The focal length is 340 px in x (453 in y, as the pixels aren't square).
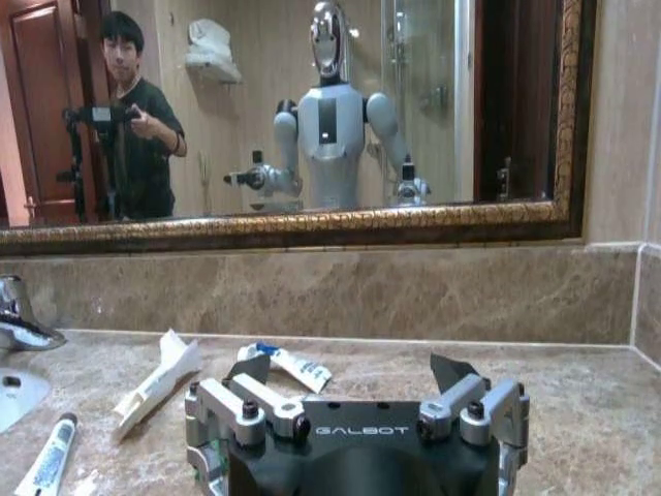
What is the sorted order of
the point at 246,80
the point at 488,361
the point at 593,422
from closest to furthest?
1. the point at 593,422
2. the point at 488,361
3. the point at 246,80

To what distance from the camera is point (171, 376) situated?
1.598ft

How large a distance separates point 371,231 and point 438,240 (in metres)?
0.11

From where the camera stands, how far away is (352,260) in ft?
1.96

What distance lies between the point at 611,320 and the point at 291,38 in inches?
110.27

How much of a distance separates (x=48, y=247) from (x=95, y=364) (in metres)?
0.29

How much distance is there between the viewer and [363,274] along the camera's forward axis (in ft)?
1.95

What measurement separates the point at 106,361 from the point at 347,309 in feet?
1.45

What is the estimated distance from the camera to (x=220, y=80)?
2.77m

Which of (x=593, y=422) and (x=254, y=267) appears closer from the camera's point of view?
(x=593, y=422)

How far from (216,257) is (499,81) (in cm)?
140.6

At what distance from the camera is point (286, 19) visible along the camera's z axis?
2.79 meters

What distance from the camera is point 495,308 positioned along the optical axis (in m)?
0.55

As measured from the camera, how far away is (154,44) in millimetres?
2152

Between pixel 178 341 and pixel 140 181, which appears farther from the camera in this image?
pixel 140 181

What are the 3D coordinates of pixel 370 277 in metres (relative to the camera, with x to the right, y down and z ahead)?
(0.065, 0.029, 0.592)

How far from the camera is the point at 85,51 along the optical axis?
213.1cm

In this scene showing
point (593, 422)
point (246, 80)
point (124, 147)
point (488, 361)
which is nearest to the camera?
point (593, 422)

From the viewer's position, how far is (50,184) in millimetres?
2202

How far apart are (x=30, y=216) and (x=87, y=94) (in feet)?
2.49

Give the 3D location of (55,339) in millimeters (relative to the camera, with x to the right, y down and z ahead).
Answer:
(-566, 128, 681)

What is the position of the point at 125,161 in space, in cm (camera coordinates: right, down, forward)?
(-100.4, -34.1, 161.8)
